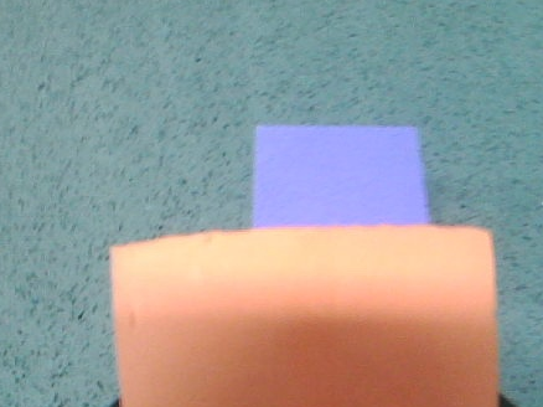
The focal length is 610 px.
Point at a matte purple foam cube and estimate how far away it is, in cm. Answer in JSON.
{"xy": [320, 174], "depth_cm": 21.5}
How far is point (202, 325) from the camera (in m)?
0.085
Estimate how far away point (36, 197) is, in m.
0.281
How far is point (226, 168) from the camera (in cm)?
29.0
